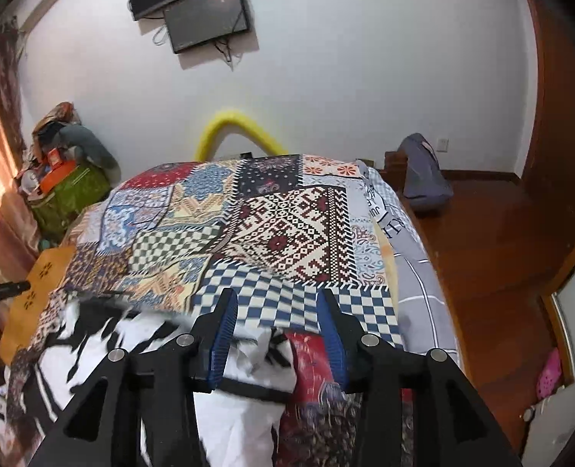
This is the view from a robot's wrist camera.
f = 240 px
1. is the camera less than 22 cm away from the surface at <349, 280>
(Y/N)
N.
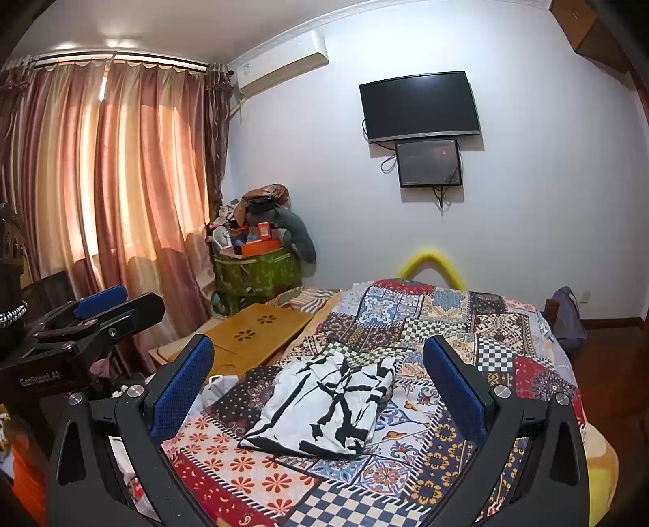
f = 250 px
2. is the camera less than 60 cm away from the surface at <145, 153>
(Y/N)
N.
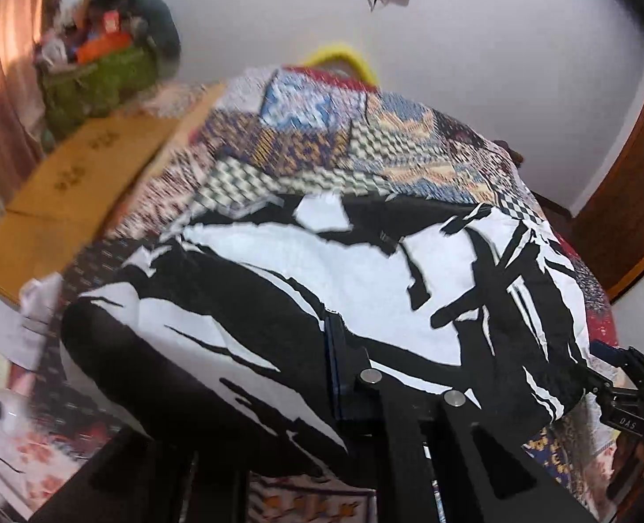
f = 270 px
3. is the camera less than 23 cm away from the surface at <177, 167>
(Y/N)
N.
